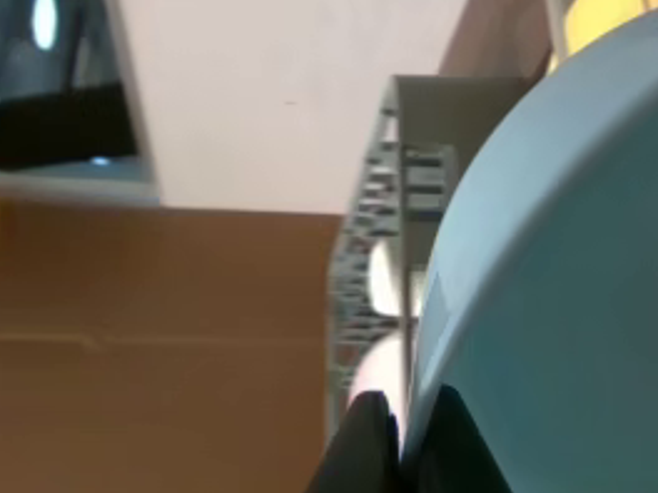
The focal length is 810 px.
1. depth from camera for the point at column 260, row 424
1110 millimeters
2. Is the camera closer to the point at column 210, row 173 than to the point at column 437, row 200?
nope
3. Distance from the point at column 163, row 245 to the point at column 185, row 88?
310 millimeters
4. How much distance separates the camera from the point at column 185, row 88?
959 millimeters
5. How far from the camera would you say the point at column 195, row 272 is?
1187 millimeters
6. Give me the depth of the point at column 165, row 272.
1184 millimeters
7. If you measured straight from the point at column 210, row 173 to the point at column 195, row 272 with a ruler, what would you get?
146 millimeters
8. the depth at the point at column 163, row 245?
1199 millimeters
